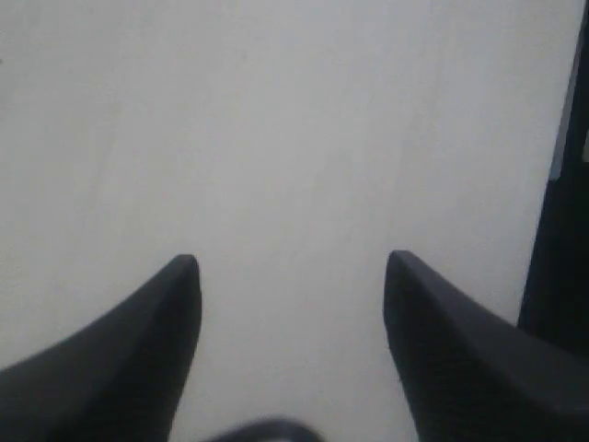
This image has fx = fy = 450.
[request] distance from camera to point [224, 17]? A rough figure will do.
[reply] 0.27 m.
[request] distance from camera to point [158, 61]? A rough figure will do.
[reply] 0.26 m.
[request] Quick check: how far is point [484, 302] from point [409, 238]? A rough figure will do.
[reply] 0.05 m.
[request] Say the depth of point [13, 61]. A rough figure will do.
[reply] 0.25 m.
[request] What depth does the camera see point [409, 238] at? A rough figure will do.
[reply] 0.25 m.
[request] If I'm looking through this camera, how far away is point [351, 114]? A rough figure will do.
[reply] 0.26 m.
